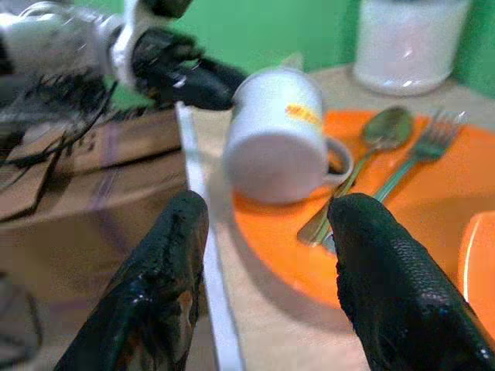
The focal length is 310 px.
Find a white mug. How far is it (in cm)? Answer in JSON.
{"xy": [277, 148], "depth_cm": 21.9}
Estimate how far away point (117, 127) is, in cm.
78.7
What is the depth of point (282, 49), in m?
0.421
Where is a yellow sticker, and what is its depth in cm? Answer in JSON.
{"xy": [296, 111], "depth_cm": 22.5}
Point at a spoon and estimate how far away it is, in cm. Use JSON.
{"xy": [389, 129], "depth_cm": 29.3}
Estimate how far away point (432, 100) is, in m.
0.352
